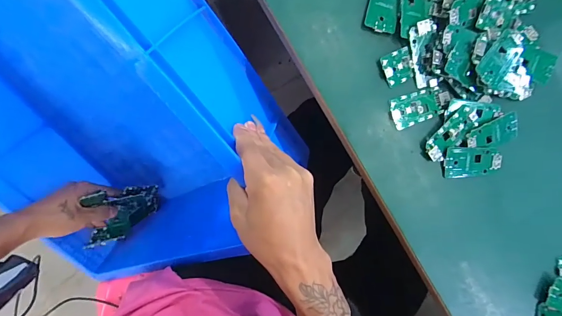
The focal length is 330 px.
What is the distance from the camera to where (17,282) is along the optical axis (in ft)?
1.154

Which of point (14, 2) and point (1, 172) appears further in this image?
point (1, 172)

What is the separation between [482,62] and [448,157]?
97 mm

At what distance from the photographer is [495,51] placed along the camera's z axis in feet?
1.061

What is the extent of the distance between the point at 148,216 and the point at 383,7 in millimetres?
485

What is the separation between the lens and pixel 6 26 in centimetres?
43.1

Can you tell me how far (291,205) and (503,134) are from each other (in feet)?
0.815

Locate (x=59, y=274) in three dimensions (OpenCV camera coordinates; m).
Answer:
(-0.596, 0.313, 0.886)

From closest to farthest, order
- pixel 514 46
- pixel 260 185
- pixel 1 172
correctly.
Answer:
pixel 260 185, pixel 514 46, pixel 1 172

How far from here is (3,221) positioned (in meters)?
0.393

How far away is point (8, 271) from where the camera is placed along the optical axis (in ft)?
1.145

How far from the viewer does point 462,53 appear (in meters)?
0.321

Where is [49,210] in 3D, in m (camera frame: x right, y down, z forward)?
(-0.298, 0.067, 0.425)

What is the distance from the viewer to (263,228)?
0.909 feet

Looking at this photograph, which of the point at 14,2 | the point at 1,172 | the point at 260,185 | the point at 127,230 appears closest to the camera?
the point at 260,185

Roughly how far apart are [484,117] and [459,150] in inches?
1.67

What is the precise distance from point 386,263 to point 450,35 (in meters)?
0.414

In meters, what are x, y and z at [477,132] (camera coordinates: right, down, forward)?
(0.204, -0.027, 0.342)

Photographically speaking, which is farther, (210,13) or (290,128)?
(290,128)

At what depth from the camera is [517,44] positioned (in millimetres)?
328

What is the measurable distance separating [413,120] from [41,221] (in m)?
0.456

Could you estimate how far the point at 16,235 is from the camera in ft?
1.274

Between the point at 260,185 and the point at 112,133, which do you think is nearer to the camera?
the point at 260,185
